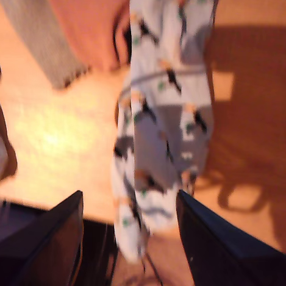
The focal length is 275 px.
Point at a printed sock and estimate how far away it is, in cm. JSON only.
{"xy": [161, 127], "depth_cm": 22.6}
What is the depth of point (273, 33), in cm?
25.0
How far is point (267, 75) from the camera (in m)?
0.26
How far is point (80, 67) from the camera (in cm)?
25.1
